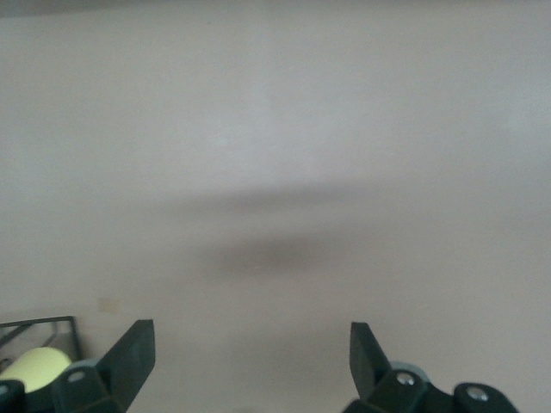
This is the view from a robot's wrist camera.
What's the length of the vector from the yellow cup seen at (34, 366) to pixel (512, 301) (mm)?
697
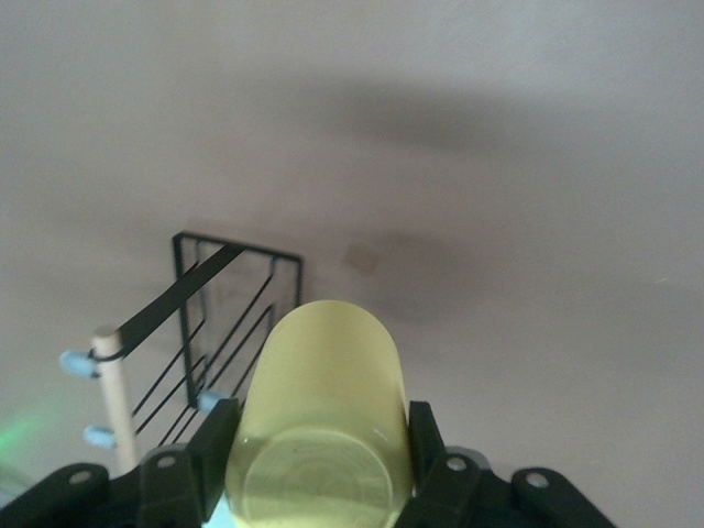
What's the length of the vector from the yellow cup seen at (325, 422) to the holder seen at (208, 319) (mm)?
367
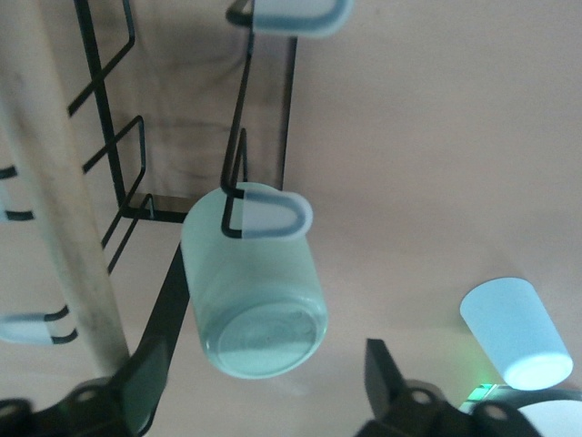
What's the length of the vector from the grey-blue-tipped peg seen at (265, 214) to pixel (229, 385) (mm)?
420
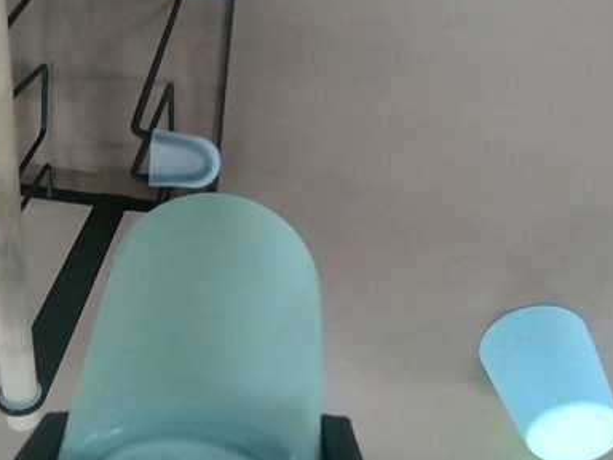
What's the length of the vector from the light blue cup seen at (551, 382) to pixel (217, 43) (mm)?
292
